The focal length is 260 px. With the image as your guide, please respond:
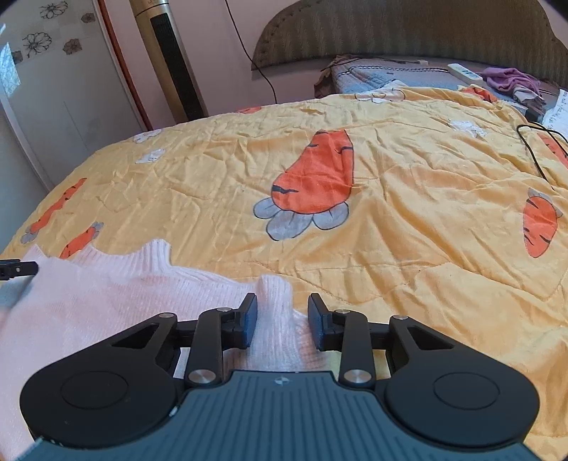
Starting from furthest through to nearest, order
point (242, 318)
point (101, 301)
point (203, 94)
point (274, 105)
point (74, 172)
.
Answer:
point (203, 94) > point (74, 172) > point (274, 105) > point (101, 301) > point (242, 318)

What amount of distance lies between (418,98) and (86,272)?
0.615 meters

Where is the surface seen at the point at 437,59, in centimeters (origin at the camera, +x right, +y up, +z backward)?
(74.2, 84.9, -87.0)

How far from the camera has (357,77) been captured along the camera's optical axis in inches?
28.03

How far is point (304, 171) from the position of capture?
0.981 ft

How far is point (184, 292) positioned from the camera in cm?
17.3

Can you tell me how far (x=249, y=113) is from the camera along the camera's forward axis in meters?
0.519

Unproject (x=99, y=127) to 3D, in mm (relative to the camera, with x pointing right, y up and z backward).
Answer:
(-915, 564, -1022)

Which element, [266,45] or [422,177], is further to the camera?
[266,45]

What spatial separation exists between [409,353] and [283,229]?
18.1 cm

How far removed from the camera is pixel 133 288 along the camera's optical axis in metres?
0.194

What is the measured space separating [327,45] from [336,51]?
0.161 ft

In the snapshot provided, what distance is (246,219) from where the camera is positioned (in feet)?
0.855

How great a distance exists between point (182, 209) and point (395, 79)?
0.627 meters

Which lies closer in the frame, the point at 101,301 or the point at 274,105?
the point at 101,301

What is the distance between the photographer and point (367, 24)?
853mm

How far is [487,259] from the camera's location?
0.543ft

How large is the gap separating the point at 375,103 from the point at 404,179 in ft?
0.913

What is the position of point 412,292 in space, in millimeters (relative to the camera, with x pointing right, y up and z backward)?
(89, -37, -161)

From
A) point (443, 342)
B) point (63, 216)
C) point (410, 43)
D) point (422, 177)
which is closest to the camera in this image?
point (443, 342)

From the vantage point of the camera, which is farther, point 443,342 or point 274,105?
point 274,105

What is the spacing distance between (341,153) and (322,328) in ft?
0.862

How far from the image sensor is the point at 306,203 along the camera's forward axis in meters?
0.257
